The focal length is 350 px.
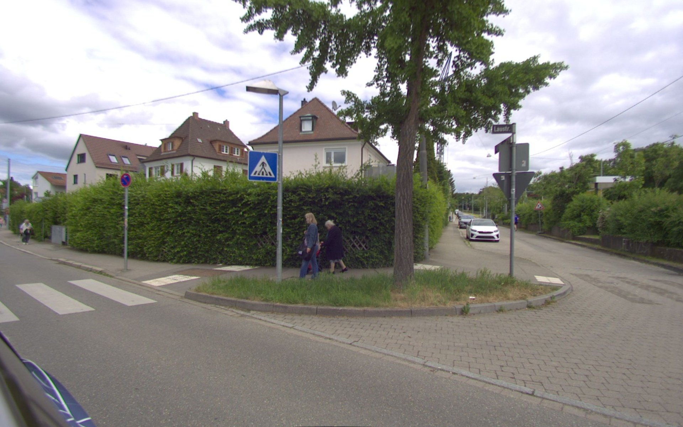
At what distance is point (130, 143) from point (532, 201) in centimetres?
5709

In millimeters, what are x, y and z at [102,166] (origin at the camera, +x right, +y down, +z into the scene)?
(-32152, -6160, 48795)

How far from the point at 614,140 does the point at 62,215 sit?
102ft

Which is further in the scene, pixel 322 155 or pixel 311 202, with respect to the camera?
pixel 322 155

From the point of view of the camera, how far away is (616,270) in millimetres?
11329

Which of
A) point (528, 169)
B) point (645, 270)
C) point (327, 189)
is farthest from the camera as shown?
point (645, 270)

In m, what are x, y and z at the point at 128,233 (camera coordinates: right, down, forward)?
(-7.77, 0.76, 13.27)

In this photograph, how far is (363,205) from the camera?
402 inches

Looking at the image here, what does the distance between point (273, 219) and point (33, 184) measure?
8687cm

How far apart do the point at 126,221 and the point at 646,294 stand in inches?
610

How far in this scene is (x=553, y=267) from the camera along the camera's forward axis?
1145cm

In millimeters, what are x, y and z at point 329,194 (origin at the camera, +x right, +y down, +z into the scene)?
(-177, -479, 9877)

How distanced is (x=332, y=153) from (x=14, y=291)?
2619cm

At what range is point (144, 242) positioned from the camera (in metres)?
12.7

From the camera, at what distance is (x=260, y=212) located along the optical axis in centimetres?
1050

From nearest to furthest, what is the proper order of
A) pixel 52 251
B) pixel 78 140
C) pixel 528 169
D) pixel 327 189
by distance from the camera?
pixel 528 169 → pixel 327 189 → pixel 52 251 → pixel 78 140

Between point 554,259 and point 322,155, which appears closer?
point 554,259

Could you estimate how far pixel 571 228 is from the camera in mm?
24308

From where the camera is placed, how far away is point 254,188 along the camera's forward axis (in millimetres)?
10069

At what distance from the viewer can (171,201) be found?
11652mm

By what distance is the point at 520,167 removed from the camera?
25.1 feet

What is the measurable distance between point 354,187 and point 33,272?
32.1ft

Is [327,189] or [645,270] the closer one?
[327,189]
